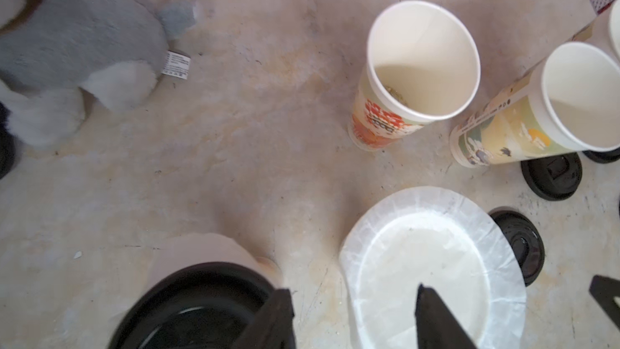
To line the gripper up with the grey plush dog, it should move 23 cm to the left and 6 cm up.
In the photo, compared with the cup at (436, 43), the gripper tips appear lower.
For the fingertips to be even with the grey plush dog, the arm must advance 17 cm.
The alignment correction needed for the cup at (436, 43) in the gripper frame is 7 cm to the right and 5 cm up.
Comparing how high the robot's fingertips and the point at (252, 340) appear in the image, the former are higher.
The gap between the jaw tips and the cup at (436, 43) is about 21 cm.
